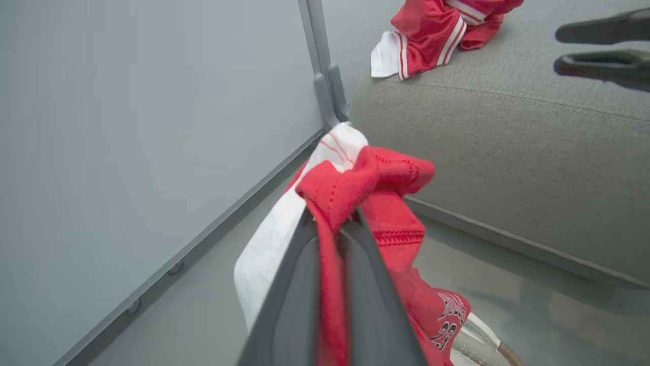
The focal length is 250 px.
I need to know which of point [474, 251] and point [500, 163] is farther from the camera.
point [474, 251]
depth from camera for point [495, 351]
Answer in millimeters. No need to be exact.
276
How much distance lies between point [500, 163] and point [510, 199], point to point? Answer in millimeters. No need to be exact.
63
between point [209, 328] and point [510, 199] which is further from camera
point [209, 328]
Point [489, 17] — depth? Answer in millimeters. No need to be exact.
343
